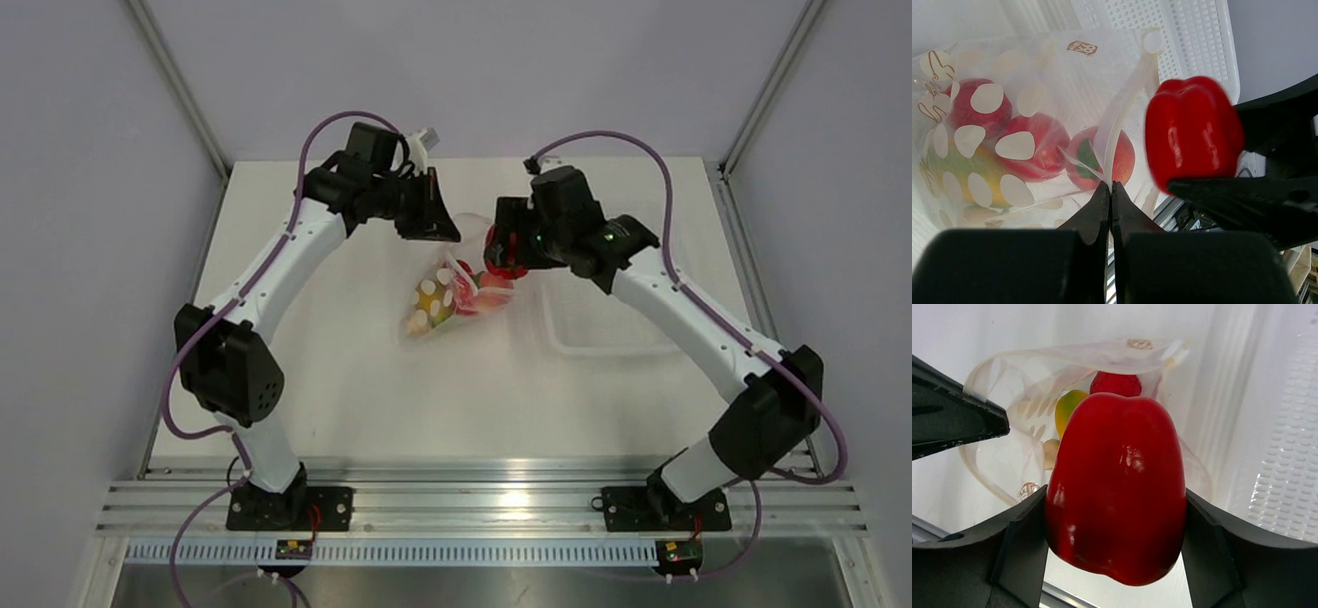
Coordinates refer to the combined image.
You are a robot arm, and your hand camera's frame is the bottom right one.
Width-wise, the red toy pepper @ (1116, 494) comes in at 6.1 centimeters.
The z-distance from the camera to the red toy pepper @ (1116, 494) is 10.1 centimeters.
